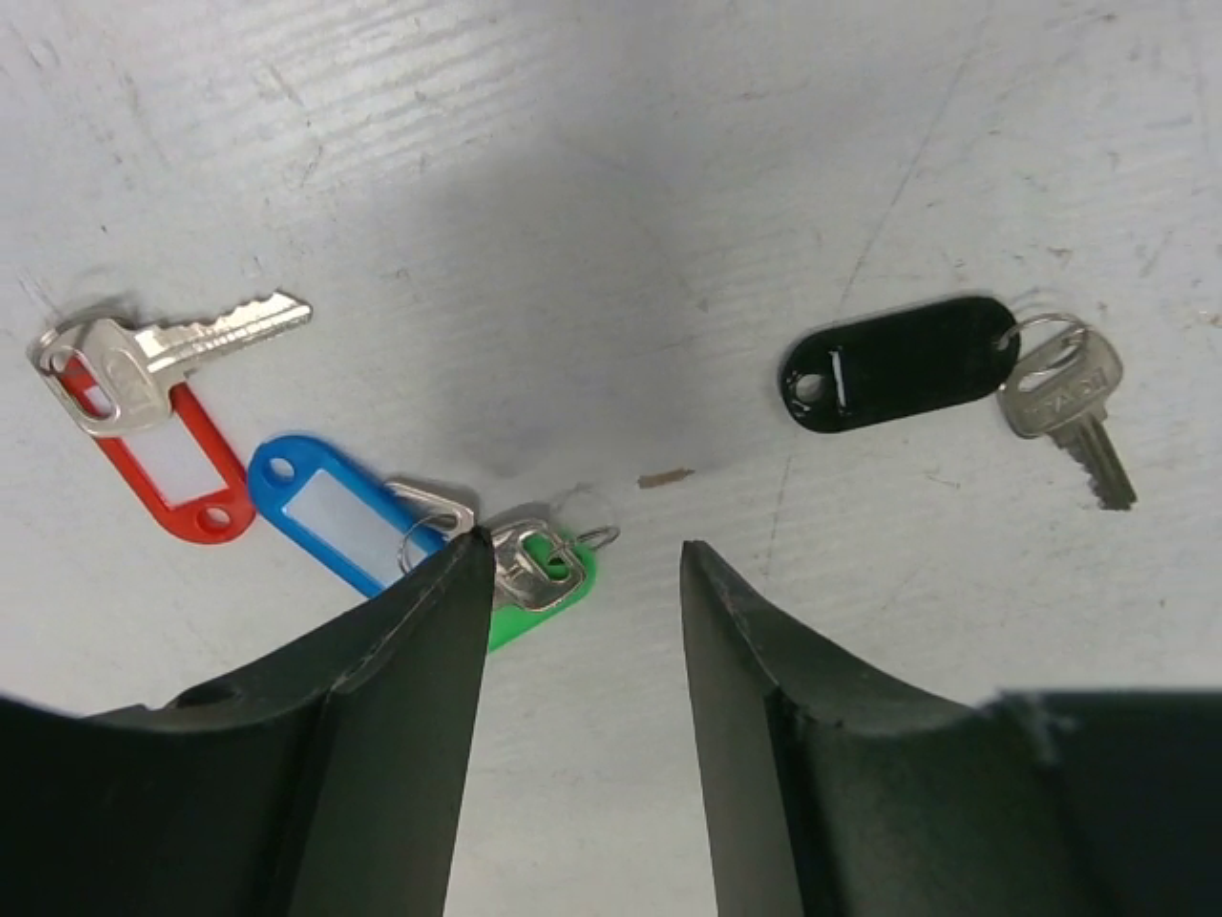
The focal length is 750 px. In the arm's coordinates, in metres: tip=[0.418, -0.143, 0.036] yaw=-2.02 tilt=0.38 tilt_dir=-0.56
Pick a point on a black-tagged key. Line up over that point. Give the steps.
Black-tagged key: at (940, 354)
Where the gripper would land: (582, 492)
Gap right in the image ≈ 0.072 m
Gap up in the image ≈ 0.034 m
Image right, in the arm's axes = (cos(yaw), sin(yaw)) = (cos(-2.02), sin(-2.02)) = (-0.434, -0.901)
Image up, in the arm's axes = (-sin(yaw), cos(yaw)) = (0.901, -0.434)
Move = gap right × image right + gap up × image up = 0.072 × (-0.434, -0.901) + 0.034 × (0.901, -0.434) = (-0.001, -0.080) m
Target = tip + move = (0.418, -0.143) + (-0.001, -0.080) = (0.417, -0.223) m
Length of the move = √((-0.001)² + (-0.080)²) = 0.080 m
Already lined up (within 0.02 m)? 0.080 ≥ 0.02, so no
